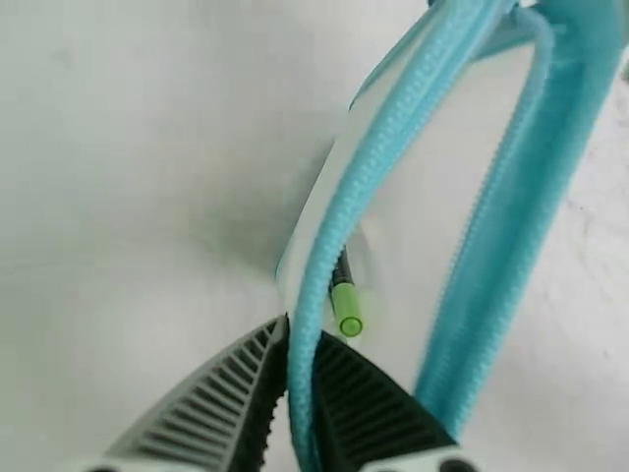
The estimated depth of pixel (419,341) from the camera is 29.1 cm.
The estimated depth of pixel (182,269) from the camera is 30.4 cm.
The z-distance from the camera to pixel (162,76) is 32.2 cm.
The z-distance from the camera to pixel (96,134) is 32.1 cm.
